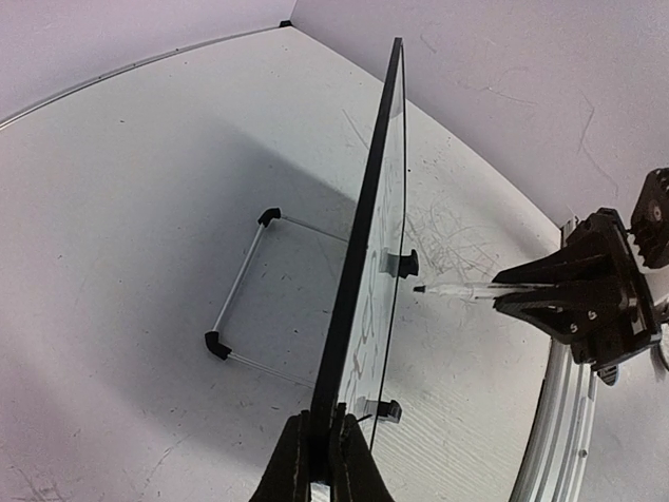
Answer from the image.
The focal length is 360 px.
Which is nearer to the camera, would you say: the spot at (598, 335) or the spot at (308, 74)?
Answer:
Should be the spot at (598, 335).
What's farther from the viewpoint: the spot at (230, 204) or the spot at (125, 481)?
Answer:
The farther one is the spot at (230, 204).
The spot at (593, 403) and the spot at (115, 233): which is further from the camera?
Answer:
The spot at (593, 403) is the more distant one.
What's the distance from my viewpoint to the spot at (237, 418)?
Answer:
Somewhere near 25.0 cm.
